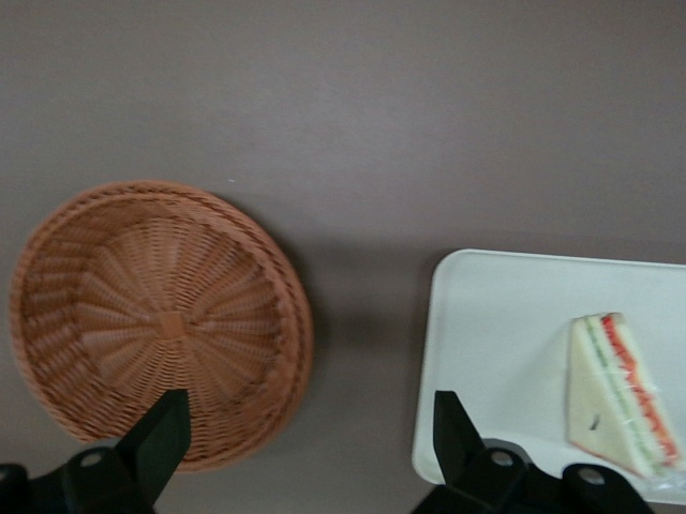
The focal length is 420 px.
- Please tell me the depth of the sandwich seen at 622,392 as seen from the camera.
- Around 37.7 centimeters.
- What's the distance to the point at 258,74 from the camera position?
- Roughly 39.7 centimeters.
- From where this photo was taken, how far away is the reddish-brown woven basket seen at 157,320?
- Approximately 43.4 centimeters.
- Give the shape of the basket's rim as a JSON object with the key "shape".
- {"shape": "round"}
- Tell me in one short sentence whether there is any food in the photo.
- Yes, there is a sandwich in the photo.
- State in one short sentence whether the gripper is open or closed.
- The gripper is open.
